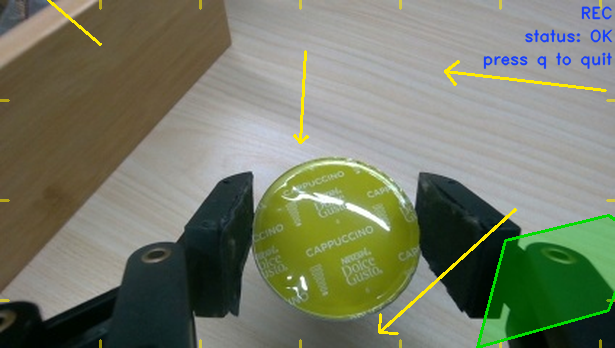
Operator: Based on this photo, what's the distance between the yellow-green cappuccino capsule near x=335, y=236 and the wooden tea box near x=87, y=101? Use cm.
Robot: about 12.8 centimeters
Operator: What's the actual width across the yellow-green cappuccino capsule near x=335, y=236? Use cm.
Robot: about 4.6 centimeters
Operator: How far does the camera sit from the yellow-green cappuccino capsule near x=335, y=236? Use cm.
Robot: about 8.6 centimeters
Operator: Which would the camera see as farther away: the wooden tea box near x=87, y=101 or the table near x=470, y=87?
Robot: the table
